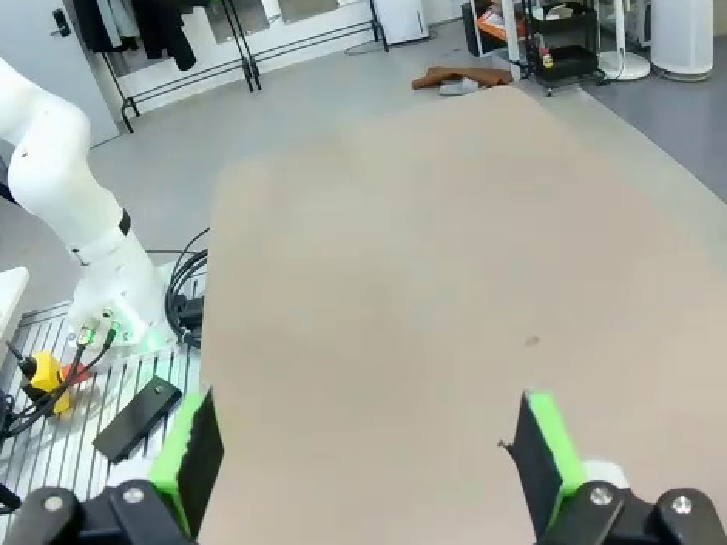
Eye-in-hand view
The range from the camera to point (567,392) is 1.6 feet.
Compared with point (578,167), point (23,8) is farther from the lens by 7.4 feet.
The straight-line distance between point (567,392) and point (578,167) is 1.3 feet.
